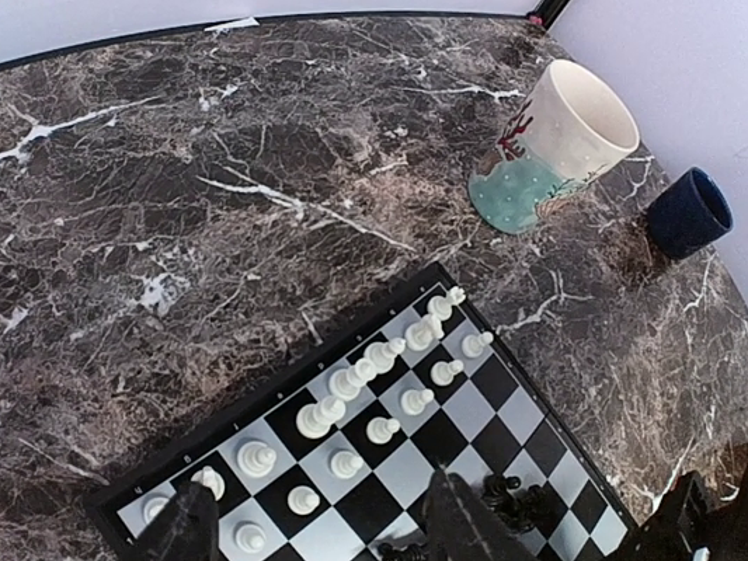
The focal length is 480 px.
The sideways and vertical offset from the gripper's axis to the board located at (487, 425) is 11 cm right and 14 cm down.
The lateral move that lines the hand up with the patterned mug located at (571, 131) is 18 cm right.
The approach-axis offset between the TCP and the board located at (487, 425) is 15 cm.
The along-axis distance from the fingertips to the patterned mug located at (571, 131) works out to 24 cm.
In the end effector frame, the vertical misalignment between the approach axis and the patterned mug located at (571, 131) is 4 cm up.
